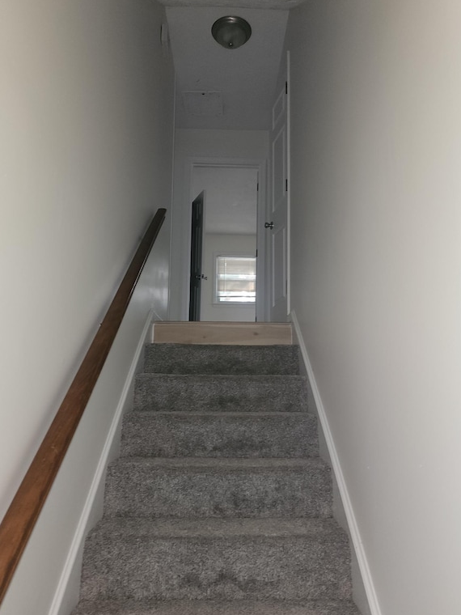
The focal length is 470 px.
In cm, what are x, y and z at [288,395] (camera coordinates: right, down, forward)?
(31, 47, 247)

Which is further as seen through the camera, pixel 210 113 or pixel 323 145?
pixel 210 113

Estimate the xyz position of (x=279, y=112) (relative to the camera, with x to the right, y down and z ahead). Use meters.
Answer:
(0.41, -1.65, 4.03)

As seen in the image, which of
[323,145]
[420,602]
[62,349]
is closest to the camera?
[420,602]

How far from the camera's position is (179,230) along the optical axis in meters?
4.93

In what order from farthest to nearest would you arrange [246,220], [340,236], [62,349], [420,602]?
[246,220], [340,236], [62,349], [420,602]

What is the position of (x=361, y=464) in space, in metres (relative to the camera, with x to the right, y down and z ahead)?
(0.46, 0.55, 1.61)

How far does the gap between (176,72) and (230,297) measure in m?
4.07

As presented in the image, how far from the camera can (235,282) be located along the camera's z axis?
7.92m

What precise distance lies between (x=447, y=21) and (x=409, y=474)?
3.66 feet

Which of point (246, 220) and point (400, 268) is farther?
point (246, 220)

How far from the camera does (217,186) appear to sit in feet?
21.0

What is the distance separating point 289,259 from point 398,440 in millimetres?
2206

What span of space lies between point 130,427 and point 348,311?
43.8 inches

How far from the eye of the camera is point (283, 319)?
11.5 ft

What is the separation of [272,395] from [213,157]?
3.35m

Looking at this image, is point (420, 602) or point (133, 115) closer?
point (420, 602)

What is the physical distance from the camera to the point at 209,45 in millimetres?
3946

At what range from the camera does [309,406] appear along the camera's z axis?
2412mm

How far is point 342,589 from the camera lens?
5.20 feet

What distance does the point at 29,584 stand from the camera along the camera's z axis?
120 cm

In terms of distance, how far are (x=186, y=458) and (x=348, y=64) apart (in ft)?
5.96

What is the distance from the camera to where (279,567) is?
160 centimetres
